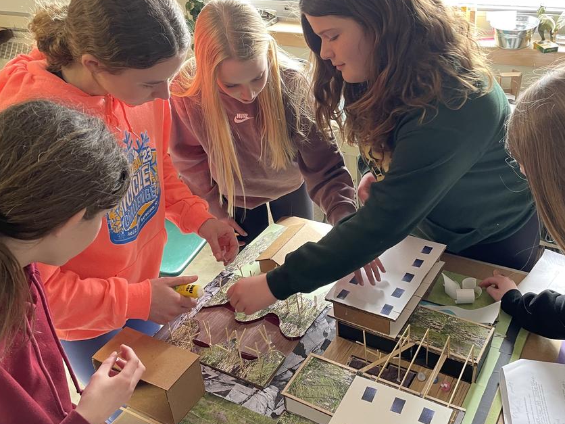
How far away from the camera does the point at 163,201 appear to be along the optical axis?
151cm

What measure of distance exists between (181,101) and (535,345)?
1.12m

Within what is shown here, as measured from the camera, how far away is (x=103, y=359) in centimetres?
111

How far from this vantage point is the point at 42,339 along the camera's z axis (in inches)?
40.3

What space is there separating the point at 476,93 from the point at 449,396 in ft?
1.97

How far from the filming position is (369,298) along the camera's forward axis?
1132 mm

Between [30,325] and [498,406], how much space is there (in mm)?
841

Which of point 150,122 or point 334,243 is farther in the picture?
point 150,122

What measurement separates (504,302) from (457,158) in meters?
0.36

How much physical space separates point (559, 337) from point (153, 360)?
2.69ft

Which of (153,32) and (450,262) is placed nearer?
(153,32)

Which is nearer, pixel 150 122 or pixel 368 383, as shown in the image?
pixel 368 383

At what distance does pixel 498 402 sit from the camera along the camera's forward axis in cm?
101

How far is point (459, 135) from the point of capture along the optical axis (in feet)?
3.51

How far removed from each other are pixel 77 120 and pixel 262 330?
0.62m

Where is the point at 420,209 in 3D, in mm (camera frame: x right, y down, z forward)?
(278, -5, 1100)

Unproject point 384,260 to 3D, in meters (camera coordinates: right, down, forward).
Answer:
(0.23, 0.11, 1.25)

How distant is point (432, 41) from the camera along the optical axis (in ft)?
3.61

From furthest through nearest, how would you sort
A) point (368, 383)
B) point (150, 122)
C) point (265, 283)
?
1. point (150, 122)
2. point (265, 283)
3. point (368, 383)

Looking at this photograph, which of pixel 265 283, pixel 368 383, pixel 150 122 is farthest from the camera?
pixel 150 122

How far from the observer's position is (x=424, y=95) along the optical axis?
1087mm

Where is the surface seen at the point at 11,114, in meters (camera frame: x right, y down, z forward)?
(-0.39, -0.14, 0.83)

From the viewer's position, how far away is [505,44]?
2.24 metres
